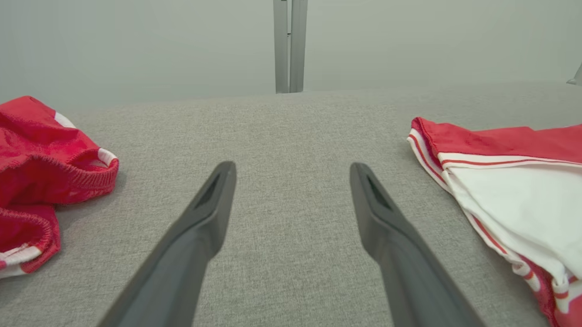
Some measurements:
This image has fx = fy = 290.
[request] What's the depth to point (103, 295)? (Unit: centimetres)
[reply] Roughly 18.4 centimeters
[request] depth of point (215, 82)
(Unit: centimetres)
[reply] Roughly 73.0 centimeters
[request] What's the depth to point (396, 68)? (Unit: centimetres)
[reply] Roughly 80.6 centimeters
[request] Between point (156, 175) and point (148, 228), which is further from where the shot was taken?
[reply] Point (156, 175)
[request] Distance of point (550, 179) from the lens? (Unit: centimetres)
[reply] Roughly 25.0 centimeters
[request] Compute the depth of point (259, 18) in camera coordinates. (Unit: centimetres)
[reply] Roughly 66.2 centimeters
